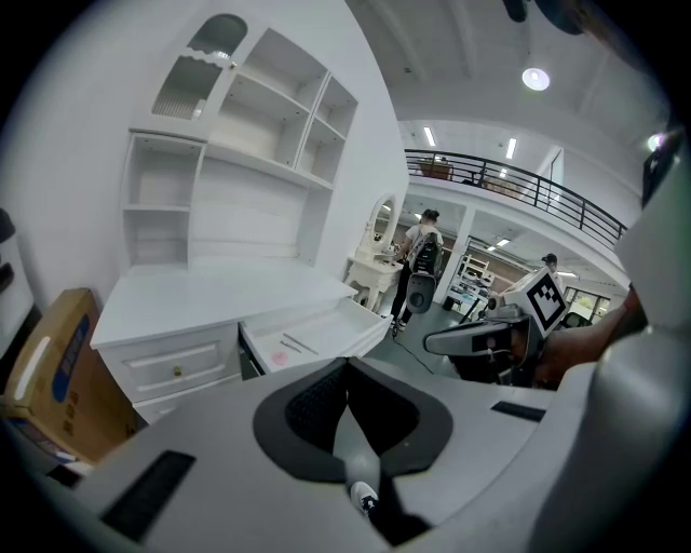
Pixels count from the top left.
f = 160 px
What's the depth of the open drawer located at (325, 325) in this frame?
727 millimetres
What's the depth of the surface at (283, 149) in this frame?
720 millimetres
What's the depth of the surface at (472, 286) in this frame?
3202 millimetres
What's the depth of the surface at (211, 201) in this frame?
652 millimetres
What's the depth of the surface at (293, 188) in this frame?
966 millimetres
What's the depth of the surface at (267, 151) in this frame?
737 millimetres
